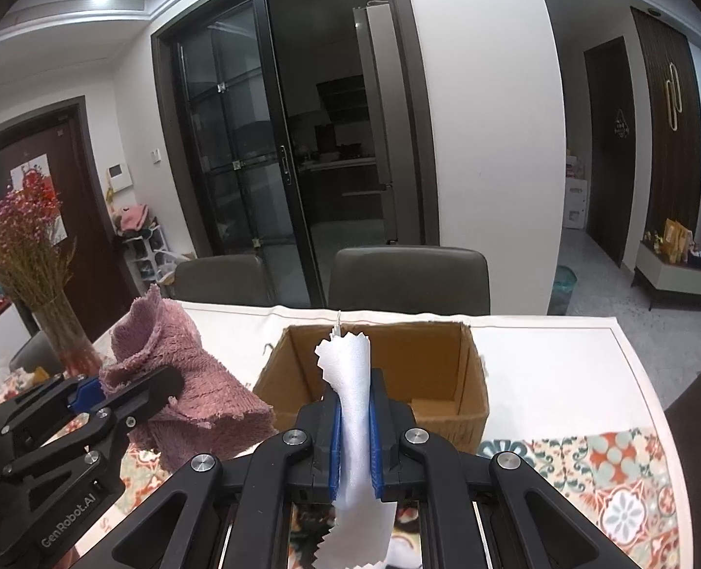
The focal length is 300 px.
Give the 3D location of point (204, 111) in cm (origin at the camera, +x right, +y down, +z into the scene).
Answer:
(-88.5, -106.7, 146.0)

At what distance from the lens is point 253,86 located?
1309 mm

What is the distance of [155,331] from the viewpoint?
13.1 cm

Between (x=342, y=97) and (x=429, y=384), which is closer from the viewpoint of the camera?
(x=429, y=384)

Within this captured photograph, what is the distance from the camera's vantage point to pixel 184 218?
5.745ft

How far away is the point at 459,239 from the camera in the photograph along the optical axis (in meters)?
1.315

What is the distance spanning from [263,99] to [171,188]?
0.864 m

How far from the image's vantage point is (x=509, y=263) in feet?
4.196

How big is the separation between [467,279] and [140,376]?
61.0 cm

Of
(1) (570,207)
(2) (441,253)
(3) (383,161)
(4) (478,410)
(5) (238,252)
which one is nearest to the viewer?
(4) (478,410)

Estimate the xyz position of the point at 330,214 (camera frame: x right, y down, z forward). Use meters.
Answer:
(-0.240, -0.858, 3.590)

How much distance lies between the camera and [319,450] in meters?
0.071

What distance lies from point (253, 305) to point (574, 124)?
3796mm

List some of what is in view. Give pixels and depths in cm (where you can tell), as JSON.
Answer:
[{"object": "towel", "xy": [193, 393], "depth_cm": 12.6}, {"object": "patterned tablecloth", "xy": [617, 476]}, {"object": "open cardboard box", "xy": [441, 378], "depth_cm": 38.9}, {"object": "thin white cloth", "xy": [356, 417]}]

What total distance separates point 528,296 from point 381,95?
4.087ft

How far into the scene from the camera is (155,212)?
181.9 centimetres

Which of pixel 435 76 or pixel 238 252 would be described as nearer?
pixel 435 76

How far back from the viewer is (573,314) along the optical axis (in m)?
1.539
